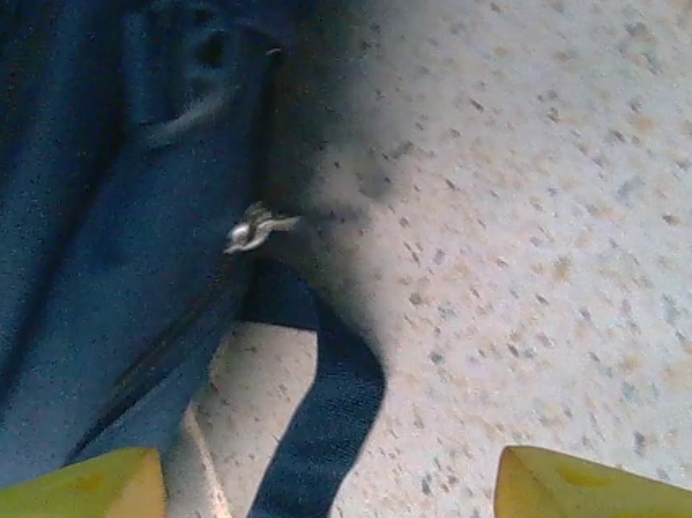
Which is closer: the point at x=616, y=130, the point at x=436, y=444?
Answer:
point at x=616, y=130
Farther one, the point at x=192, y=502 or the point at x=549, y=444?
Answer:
point at x=192, y=502
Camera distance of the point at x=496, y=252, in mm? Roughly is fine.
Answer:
169
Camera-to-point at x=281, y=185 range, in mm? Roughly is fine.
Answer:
224
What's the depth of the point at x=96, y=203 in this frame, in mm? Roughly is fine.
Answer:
157
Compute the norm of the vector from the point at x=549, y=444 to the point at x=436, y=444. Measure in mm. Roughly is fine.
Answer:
33
